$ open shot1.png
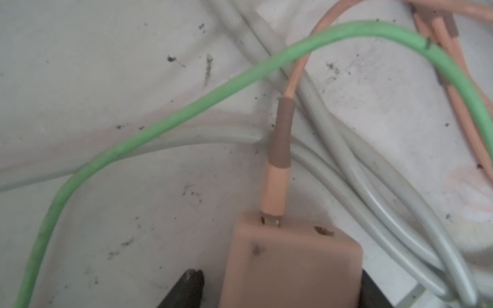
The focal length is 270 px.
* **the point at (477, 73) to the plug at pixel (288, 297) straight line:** 11.0 cm.
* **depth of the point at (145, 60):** 10.4 cm.
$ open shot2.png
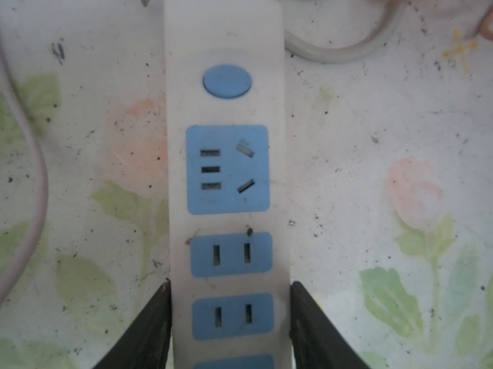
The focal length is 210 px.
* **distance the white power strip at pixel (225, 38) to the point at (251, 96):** 2.4 cm.
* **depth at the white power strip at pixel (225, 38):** 8.3 cm.
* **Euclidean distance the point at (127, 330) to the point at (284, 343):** 5.9 cm.
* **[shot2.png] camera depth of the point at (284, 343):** 8.7 cm.
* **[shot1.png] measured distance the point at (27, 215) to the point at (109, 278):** 3.5 cm.
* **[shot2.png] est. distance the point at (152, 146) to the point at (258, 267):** 7.7 cm.
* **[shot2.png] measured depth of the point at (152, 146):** 10.7 cm.
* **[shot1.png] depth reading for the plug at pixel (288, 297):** 7.7 cm.
